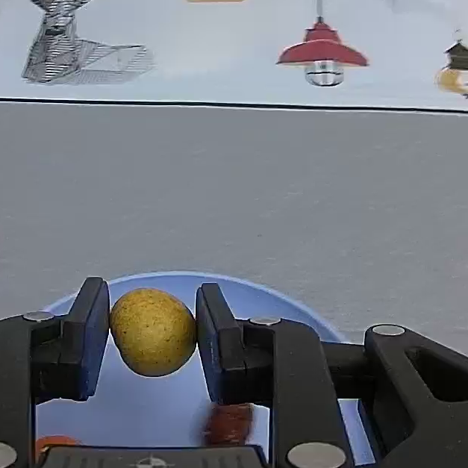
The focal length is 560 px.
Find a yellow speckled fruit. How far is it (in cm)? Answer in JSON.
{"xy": [153, 330], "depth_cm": 12.7}
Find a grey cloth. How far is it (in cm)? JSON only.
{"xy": [383, 216], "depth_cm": 34.0}
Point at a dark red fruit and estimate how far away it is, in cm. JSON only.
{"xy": [230, 422], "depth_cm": 23.0}
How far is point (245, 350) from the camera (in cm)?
10.0
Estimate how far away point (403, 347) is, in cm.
8.3
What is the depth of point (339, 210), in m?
0.35
